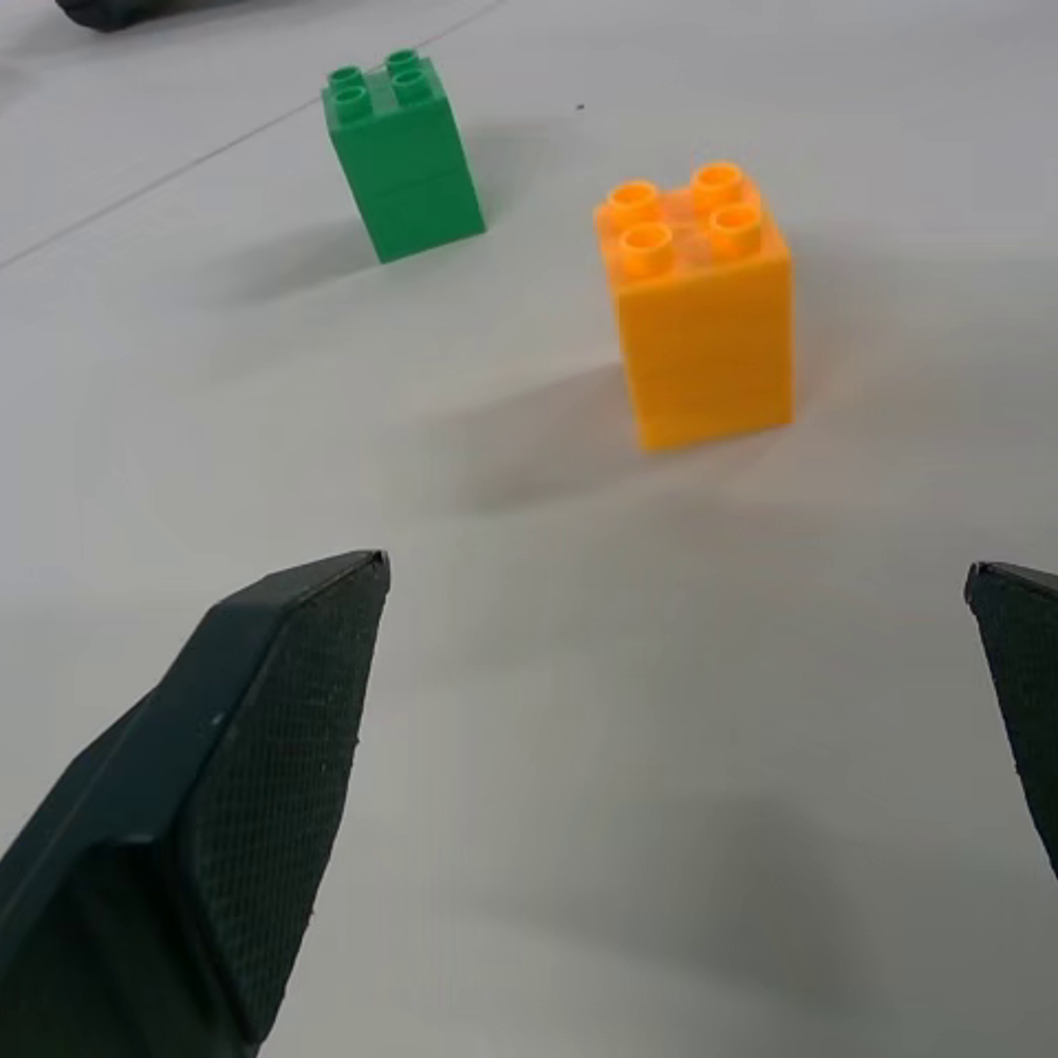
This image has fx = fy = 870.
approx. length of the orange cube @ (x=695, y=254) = 2 inches
